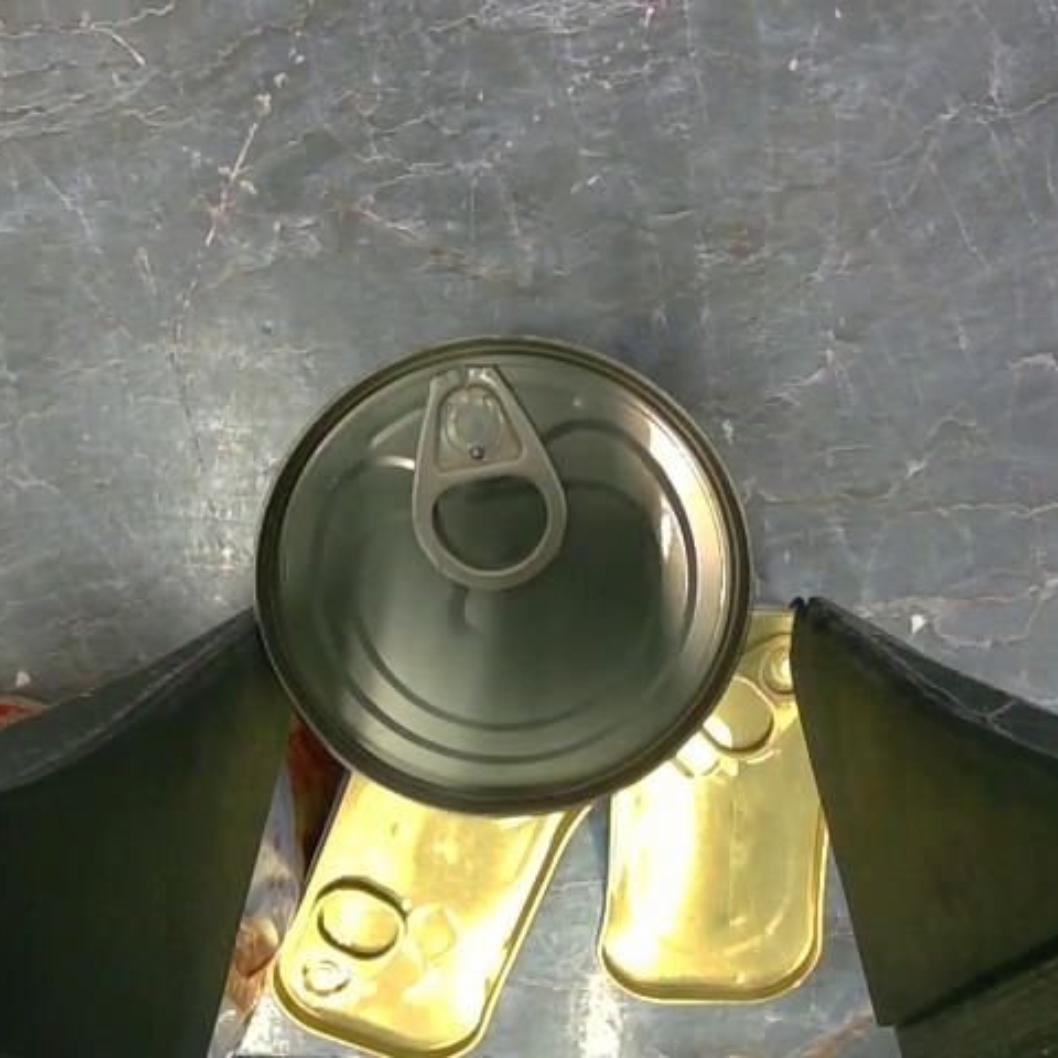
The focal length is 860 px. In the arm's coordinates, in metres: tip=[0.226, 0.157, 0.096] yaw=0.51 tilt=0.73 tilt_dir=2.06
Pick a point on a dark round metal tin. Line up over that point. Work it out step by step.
Dark round metal tin: at (503, 574)
Going straight down, the gripper lands at: (542, 628)
Error right in the picture ~ -0.006 m
Error up in the picture ~ 0.014 m
Picture right, in the arm's axes = (cos(yaw), sin(yaw)) = (cos(0.51), sin(0.51)) = (0.873, 0.488)
Picture up, in the arm's axes = (-sin(yaw), cos(yaw)) = (-0.488, 0.873)
Move = error right * picture right + error up * picture up = -0.006 * (0.873, 0.488) + 0.014 * (-0.488, 0.873) = (-0.012, 0.009) m
New position = tip + move = (0.226, 0.157) + (-0.012, 0.009) = (0.214, 0.166) m
Distance to move = sqrt((-0.012)**2 + 0.009**2) = 0.015 m
Lined up to begin with (within 0.02 m)? 0.015 < 0.02, so yes
